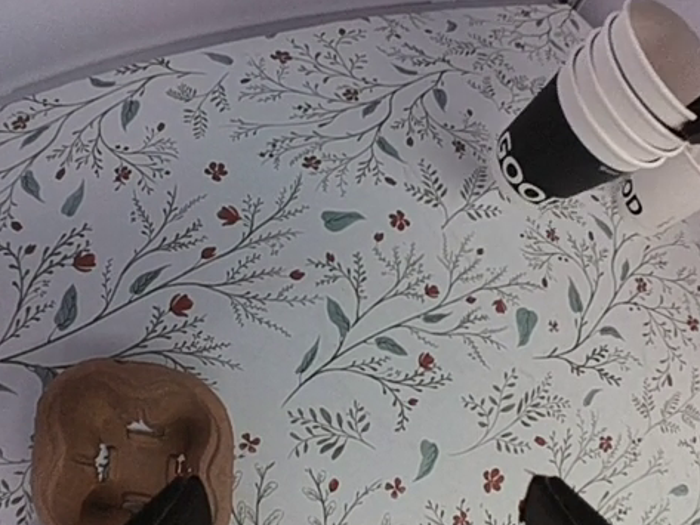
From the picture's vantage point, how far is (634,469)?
0.329m

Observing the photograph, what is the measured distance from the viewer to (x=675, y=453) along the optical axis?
1.127ft

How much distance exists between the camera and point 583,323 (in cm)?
38.0

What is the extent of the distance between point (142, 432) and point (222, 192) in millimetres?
175

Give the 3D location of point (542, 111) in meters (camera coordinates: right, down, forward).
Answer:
(0.119, -0.093, 0.288)

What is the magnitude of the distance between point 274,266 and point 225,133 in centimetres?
12.0

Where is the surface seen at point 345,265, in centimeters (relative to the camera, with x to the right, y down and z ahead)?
(-0.3, 0.2, 35.1)

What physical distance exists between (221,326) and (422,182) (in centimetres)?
19.8

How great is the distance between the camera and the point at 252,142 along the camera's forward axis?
14.96 inches

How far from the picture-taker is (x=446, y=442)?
0.309m

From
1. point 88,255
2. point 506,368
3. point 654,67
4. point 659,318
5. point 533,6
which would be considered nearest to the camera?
point 654,67

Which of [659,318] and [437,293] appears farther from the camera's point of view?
[659,318]

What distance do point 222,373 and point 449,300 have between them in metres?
0.166

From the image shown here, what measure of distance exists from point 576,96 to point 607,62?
1.20 inches

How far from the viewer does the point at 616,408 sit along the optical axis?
35.0cm

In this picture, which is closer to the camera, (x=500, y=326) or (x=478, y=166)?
(x=500, y=326)

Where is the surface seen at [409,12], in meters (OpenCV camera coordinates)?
(0.065, -0.281, 0.517)

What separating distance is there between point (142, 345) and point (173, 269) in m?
0.055

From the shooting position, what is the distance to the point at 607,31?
0.225 metres

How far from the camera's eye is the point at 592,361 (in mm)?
365

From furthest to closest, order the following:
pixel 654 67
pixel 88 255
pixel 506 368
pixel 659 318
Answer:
pixel 659 318 > pixel 506 368 > pixel 88 255 > pixel 654 67

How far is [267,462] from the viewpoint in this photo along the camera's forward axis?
0.278 metres

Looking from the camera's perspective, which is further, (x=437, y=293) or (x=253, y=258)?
(x=437, y=293)
